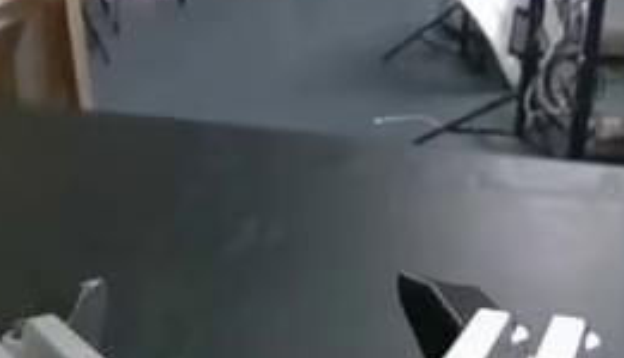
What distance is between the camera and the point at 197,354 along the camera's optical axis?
386mm

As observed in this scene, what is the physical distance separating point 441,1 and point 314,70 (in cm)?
138.7

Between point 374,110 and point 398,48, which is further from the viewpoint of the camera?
point 398,48

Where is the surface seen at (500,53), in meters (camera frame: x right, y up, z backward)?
(0.717, 0.488, -3.099)

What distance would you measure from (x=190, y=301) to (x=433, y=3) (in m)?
4.195

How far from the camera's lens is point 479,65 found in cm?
343.9

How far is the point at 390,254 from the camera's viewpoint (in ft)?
1.553

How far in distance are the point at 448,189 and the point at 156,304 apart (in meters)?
0.226

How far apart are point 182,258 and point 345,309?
0.102m

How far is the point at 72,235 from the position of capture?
48.0cm

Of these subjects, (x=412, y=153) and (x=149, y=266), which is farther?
(x=412, y=153)

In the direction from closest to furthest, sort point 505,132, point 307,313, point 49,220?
1. point 307,313
2. point 49,220
3. point 505,132

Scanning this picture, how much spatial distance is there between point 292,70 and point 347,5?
113.6 centimetres

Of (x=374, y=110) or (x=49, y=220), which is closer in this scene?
(x=49, y=220)

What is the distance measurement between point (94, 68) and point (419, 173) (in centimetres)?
305.7

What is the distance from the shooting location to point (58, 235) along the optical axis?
18.88 inches

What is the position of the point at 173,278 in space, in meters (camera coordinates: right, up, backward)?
(-0.079, -0.056, -0.445)

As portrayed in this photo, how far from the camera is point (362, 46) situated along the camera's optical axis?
3706 millimetres

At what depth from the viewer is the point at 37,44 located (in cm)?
129.2

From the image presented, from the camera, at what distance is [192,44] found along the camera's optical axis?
370.2 cm

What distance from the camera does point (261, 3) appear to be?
4.423 meters

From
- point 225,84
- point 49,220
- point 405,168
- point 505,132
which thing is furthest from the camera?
point 225,84

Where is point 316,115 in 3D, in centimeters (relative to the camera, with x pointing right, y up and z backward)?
(1.1, 23.7, -292.3)
